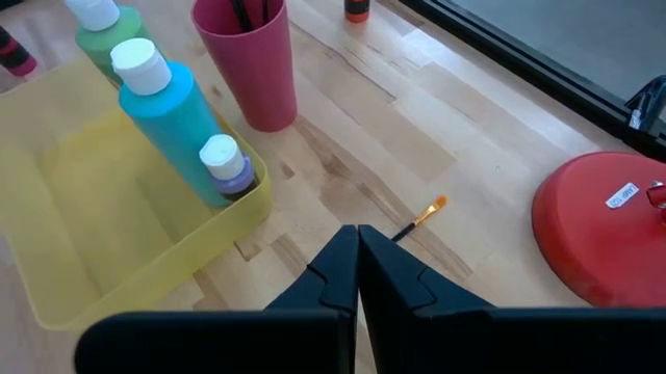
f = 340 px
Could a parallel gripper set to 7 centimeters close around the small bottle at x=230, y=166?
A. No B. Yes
B. Yes
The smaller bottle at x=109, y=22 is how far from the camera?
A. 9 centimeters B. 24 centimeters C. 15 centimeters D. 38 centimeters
B. 24 centimeters
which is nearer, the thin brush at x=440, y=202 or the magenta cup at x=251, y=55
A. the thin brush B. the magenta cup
B. the magenta cup
